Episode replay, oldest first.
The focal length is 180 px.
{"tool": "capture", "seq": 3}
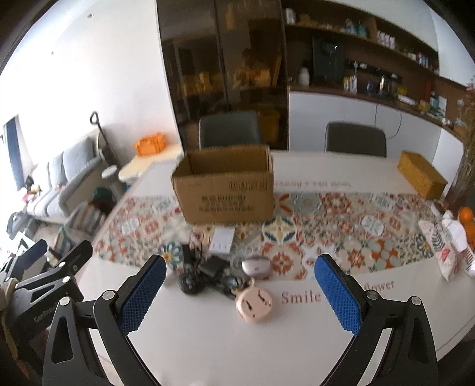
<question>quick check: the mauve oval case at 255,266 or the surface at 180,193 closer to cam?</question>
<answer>the mauve oval case at 255,266</answer>
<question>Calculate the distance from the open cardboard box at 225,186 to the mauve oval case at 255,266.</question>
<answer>about 17.8 cm</answer>
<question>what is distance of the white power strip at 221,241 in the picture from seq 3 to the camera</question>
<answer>about 41.8 cm</answer>
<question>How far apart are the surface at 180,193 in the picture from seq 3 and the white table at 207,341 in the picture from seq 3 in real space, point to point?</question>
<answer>about 32.8 cm</answer>
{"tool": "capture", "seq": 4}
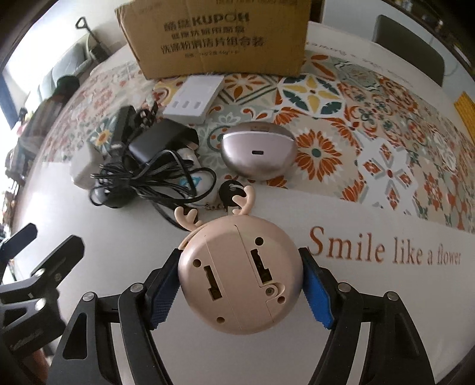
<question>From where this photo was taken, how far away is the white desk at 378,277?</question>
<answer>about 11.7 cm</answer>
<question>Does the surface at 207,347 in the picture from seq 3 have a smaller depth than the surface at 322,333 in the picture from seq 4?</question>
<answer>no</answer>
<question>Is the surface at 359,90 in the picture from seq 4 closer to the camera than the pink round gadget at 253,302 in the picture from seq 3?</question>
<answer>yes</answer>
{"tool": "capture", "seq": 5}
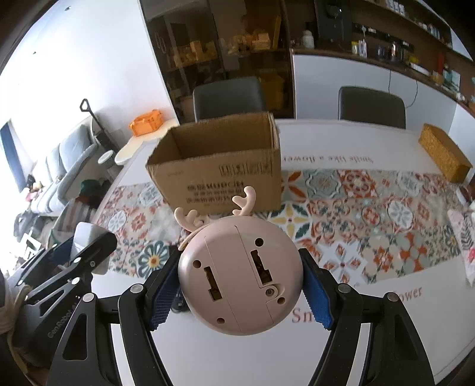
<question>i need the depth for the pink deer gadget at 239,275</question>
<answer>about 8.4 cm</answer>
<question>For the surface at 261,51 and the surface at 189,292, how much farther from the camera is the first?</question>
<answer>about 75.2 cm</answer>
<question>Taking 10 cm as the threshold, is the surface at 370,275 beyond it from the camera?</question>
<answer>yes</answer>
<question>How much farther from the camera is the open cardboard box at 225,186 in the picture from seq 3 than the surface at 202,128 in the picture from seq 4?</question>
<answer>22.0 cm</answer>
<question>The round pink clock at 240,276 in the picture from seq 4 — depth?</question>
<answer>about 8.3 cm</answer>
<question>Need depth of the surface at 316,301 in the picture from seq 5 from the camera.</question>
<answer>about 7.3 cm</answer>
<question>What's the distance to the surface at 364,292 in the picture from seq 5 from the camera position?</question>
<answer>about 22.9 cm</answer>
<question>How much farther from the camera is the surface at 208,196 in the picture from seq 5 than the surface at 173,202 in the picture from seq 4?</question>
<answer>21.6 cm</answer>
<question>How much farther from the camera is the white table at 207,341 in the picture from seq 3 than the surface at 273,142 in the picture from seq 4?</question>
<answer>13.0 cm</answer>
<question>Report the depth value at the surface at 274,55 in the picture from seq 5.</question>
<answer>about 86.5 cm</answer>
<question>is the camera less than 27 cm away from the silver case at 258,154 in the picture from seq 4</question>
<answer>yes</answer>
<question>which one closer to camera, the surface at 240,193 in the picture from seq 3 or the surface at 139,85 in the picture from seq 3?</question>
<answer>the surface at 240,193 in the picture from seq 3</answer>
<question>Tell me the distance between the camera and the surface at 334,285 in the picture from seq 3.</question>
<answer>about 8.1 cm</answer>
